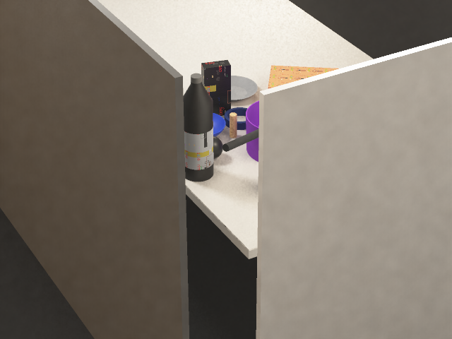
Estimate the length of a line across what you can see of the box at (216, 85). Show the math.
True size ≈ 16.5 cm
Edges: (216, 61), (216, 113)
Apparent size = 113 - 61 = 52 px
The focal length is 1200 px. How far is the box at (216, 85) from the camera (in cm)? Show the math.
Distance = focal length * true size / apparent size = 1200 * 16.5 / 52 = 380.8 cm
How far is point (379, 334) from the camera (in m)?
3.393
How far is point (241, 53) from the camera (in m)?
4.008
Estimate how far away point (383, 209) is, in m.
3.149
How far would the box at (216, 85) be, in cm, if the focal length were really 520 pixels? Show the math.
Distance = focal length * true size / apparent size = 520 * 16.5 / 52 = 165.0 cm
